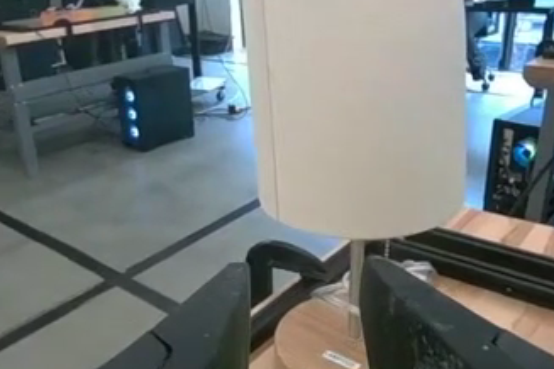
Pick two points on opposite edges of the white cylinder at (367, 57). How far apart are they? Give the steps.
Physical size ≈ 13.9 cm
Endpoints: (248, 57), (465, 57)
Size in the image = 465 - 248 = 217 px
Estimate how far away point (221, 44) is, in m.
5.226
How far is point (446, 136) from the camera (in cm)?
35.8
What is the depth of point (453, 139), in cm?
36.3
